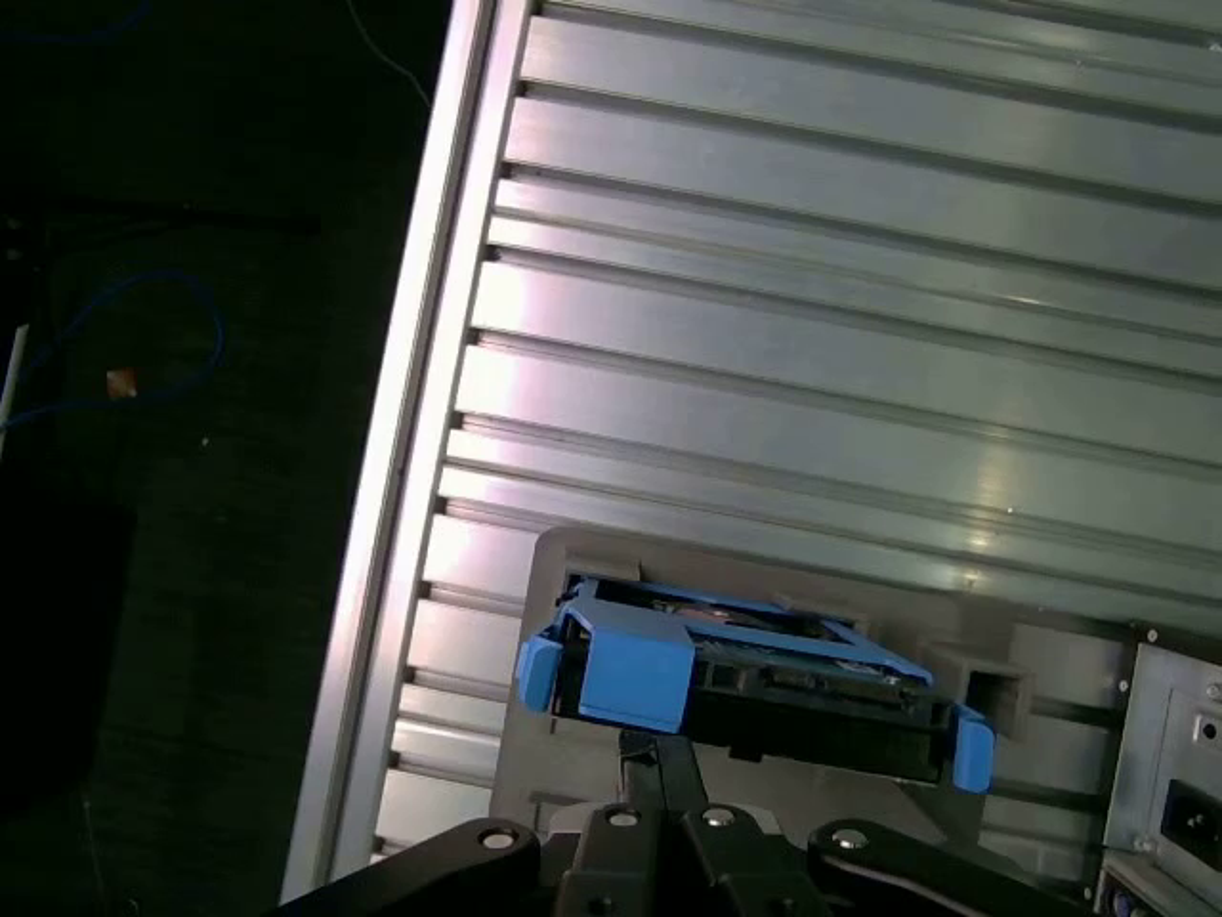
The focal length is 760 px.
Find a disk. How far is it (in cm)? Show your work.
Location: (755, 671)
Edges: (533, 639), (992, 727)
Span in the image = √((992 - 533)² + (727 - 639)²) = 467 px
True span ≈ 11.3 cm
Distance = focal length × true span / span in the image = 760 × 11.3 / 467 = 18.4 cm
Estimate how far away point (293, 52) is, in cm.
119.4
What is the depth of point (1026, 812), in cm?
34.1
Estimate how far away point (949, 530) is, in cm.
34.5
